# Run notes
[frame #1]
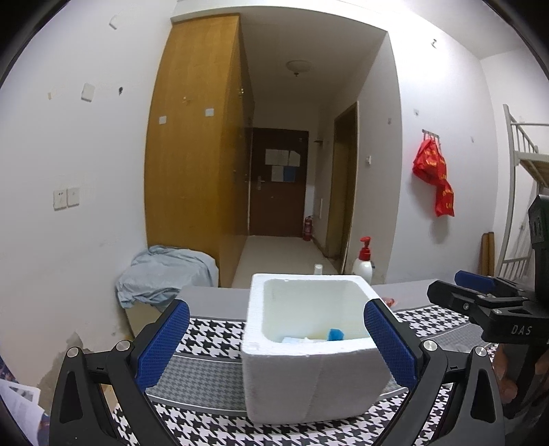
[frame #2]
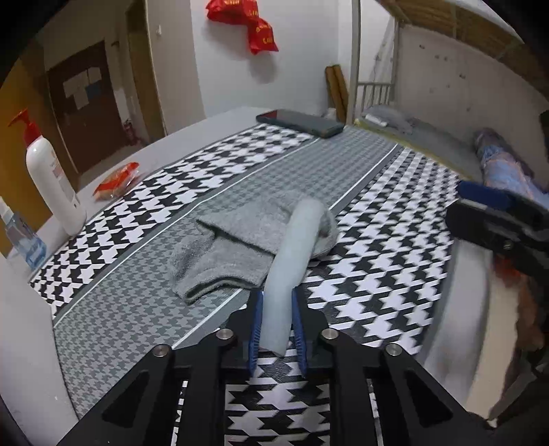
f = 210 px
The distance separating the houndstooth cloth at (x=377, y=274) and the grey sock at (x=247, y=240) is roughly 0.1 meters.
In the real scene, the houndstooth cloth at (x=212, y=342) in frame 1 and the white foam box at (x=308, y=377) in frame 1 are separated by 0.3 meters, point to point.
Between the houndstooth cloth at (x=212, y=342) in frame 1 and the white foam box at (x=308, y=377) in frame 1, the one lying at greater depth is the houndstooth cloth.
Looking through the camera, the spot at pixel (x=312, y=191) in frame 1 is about 3.9 meters away.
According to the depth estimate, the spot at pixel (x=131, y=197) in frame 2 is 0.2 meters from the camera.
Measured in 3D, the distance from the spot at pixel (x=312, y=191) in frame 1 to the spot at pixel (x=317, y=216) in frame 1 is 0.6 meters.
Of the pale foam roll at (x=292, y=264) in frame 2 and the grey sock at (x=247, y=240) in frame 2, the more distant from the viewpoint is the grey sock.
